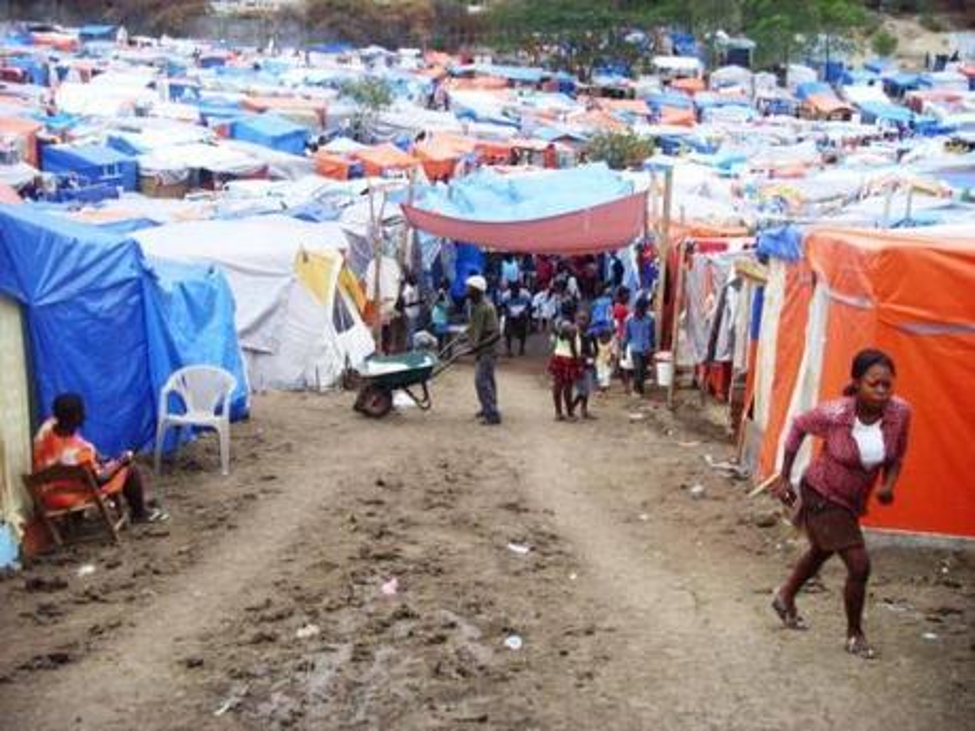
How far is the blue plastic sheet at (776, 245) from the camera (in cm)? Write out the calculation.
Edges: (755, 243), (803, 243)
True size ≈ 34.4 cm
Apparent size = 803 - 755 = 48 px
Focal length ≈ 1290 px
Depth = focal length · true size / apparent size = 1290 · 34.4 / 48 = 924.5 cm
